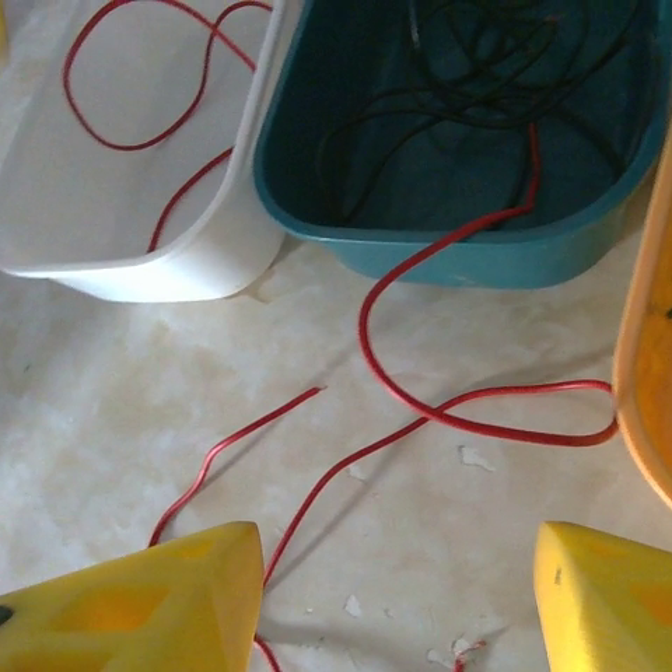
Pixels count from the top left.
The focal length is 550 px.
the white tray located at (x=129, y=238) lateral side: left
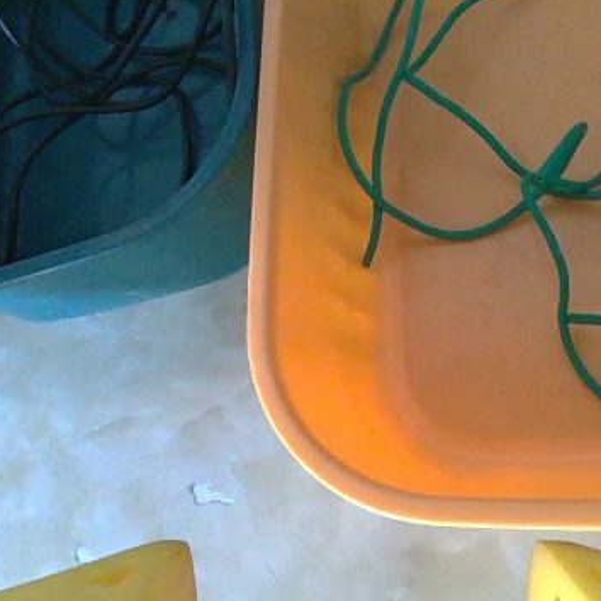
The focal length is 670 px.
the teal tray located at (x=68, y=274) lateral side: left
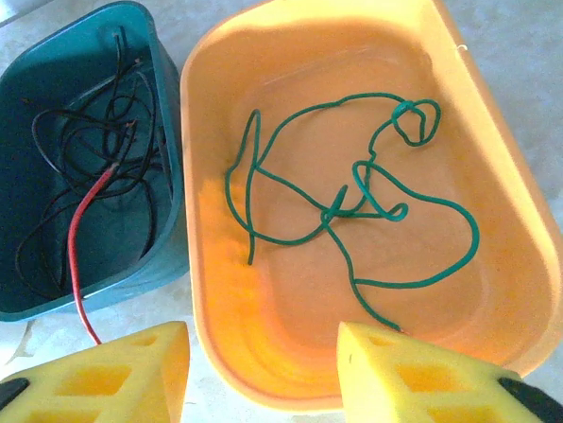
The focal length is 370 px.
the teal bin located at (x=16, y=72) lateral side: left
